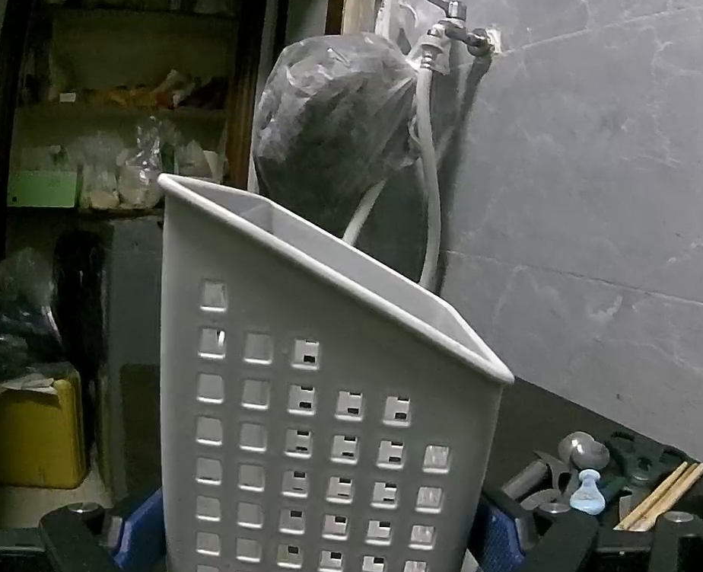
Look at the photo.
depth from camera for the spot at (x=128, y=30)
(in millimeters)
1843
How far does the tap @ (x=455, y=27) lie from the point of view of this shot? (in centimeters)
75.8
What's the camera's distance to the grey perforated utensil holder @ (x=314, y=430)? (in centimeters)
11.1
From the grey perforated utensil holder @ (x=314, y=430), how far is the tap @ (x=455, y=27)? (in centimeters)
77.6
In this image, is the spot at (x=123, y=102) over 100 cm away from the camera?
yes
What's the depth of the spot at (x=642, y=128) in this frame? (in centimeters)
54.7
